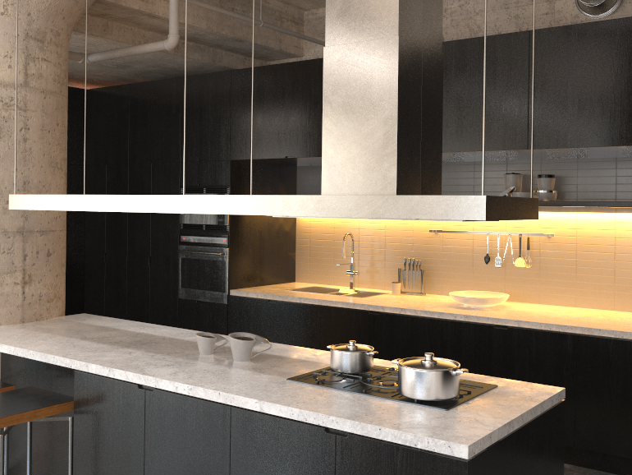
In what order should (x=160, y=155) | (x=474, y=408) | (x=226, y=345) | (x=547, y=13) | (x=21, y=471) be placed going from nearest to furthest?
(x=474, y=408)
(x=226, y=345)
(x=21, y=471)
(x=547, y=13)
(x=160, y=155)

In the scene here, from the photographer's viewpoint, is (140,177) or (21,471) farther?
(140,177)

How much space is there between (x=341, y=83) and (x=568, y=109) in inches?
97.4

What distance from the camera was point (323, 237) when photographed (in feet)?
24.5

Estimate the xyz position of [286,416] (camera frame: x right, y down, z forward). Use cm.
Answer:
(-11, 71, 292)

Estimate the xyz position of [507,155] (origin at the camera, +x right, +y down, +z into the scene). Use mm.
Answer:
(1523, -649, 5714)

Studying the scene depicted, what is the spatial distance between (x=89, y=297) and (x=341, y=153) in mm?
5833

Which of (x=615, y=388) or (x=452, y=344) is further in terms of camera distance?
(x=452, y=344)

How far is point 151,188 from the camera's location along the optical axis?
753 cm

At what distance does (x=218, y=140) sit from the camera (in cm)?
694

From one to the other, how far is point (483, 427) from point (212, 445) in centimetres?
119

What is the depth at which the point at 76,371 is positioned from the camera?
12.3 ft

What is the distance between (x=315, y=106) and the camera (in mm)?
6231

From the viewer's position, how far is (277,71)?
6479mm

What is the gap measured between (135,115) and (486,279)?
13.1 ft

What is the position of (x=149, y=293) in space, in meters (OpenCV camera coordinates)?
(-1.71, 0.58, 7.58)

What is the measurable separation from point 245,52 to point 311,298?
2742 millimetres

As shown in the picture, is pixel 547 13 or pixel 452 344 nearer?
pixel 452 344

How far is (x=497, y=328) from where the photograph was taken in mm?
5281

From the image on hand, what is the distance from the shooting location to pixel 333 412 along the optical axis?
284 centimetres

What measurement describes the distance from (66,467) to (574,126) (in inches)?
153

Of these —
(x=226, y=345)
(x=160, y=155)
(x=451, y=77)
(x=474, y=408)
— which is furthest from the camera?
(x=160, y=155)

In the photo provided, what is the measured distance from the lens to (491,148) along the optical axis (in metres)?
5.27
